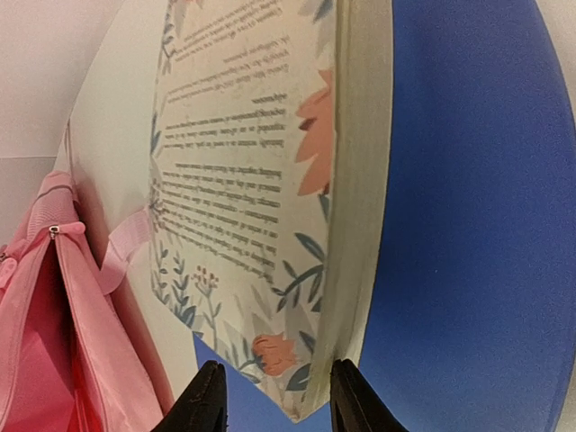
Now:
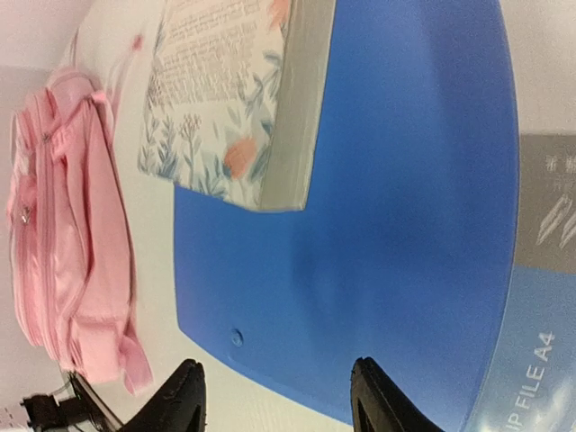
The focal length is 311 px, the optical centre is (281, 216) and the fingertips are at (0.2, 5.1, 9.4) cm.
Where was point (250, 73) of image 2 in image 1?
[278, 252]
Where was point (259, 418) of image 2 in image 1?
out of view
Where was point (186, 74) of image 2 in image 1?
[193, 207]
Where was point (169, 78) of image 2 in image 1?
[172, 199]
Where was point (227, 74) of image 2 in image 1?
[245, 235]
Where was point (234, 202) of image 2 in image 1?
[269, 395]
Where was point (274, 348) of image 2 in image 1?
out of view
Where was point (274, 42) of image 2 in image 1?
[313, 221]
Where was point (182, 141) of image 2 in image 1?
[197, 291]
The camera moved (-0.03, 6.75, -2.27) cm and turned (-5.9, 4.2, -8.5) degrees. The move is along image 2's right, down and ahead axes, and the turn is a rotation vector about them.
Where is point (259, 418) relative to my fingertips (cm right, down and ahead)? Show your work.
Same point in image 1: out of view, so can't triangulate
Estimated depth: about 17.5 cm
Right of the camera: about -1.4 cm
Down from the camera: about 13.4 cm
Offset = (right, down, depth) - fingertips = (-1.4, 13.4, 17.5) - (0.2, 5.1, 9.4) = (-1.6, 8.3, 8.1) cm
Between the fingers? no
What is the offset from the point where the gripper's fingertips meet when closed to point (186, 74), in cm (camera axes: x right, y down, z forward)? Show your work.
Same point in image 1: (193, 207)
Lens distortion: too large to triangulate
Estimated depth: about 16.0 cm
Right of the camera: about -5.4 cm
Down from the camera: about -8.2 cm
Offset = (right, down, depth) - fingertips = (-5.4, -8.2, 16.0) - (0.2, 5.1, 9.4) = (-5.6, -13.3, 6.6) cm
Between the fingers? no
